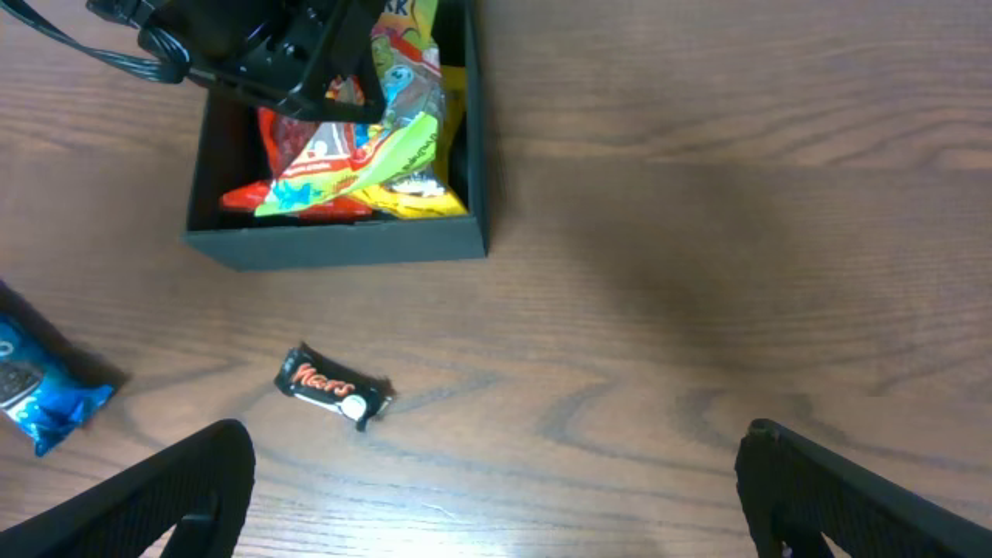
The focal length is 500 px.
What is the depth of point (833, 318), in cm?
36.1
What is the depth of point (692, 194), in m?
0.396
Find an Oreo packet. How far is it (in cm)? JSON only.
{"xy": [315, 380], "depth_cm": 35.5}
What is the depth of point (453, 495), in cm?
34.4
